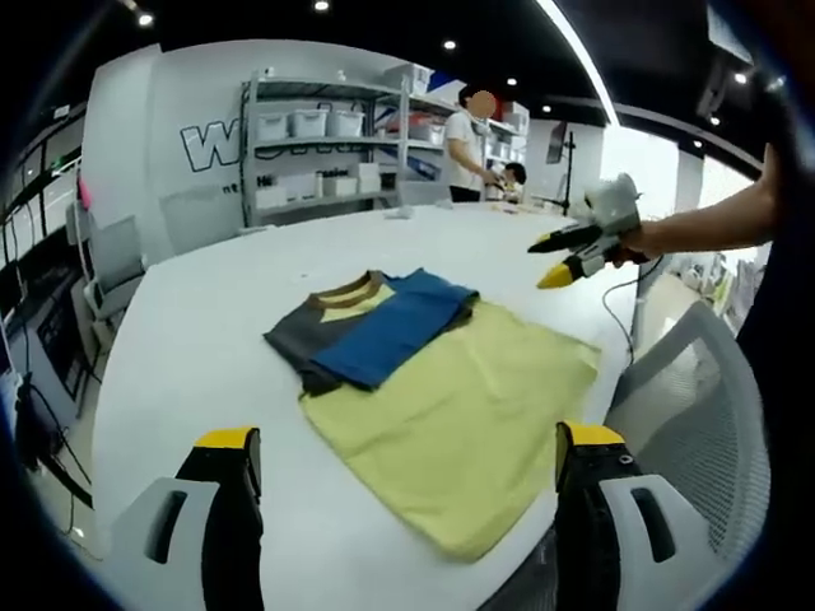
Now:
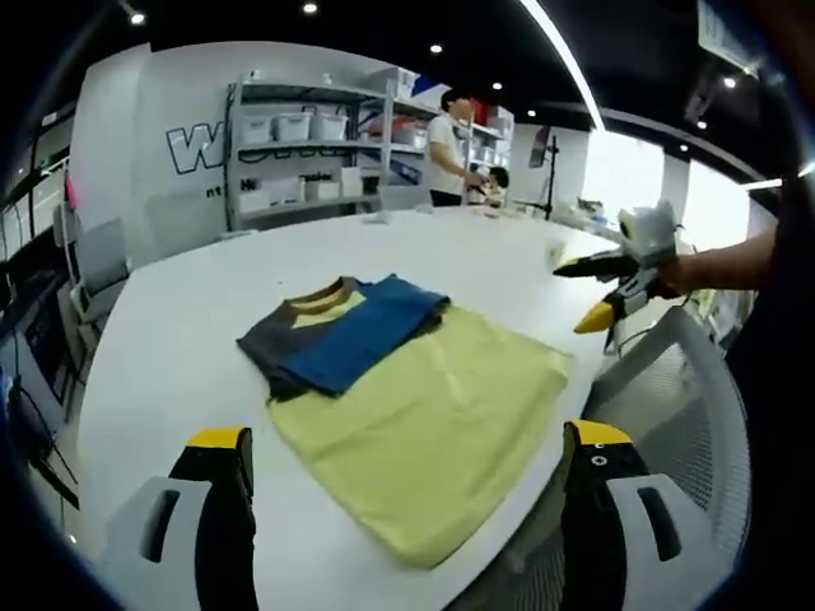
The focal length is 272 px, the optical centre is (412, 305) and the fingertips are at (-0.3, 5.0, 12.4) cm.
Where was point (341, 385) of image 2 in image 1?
[376, 378]
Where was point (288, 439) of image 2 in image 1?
[323, 434]
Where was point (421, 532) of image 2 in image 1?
[463, 525]
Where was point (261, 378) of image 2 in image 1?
[292, 372]
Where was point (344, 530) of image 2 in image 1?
[384, 524]
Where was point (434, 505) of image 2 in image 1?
[475, 499]
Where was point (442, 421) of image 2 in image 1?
[478, 414]
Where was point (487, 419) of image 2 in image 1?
[522, 411]
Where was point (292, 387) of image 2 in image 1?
[325, 381]
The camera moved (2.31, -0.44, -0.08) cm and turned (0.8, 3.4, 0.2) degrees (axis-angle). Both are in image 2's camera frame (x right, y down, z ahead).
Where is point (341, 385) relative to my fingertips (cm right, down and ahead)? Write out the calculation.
Match in image 1: (376, 378)
Lens distortion: too large to triangulate
Depth by eye ≈ 29.2 cm
Right of the camera ≈ -8.1 cm
Down from the camera ≈ 9.1 cm
From the fingertips = (right, down, depth) - fingertips = (-8.1, 9.1, 29.2) - (-0.3, 5.0, 12.4) = (-7.8, 4.1, 16.8) cm
If I closed now, would that point be between the fingertips? no
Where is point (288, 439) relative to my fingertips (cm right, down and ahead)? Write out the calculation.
Match in image 1: (323, 434)
Lens distortion: too large to triangulate
Depth by eye ≈ 22.3 cm
Right of the camera ≈ -12.2 cm
Down from the camera ≈ 13.3 cm
From the fingertips = (right, down, depth) - fingertips = (-12.2, 13.3, 22.3) - (-0.3, 5.0, 12.4) = (-11.9, 8.3, 9.9) cm
If I closed now, would that point be between the fingertips? no
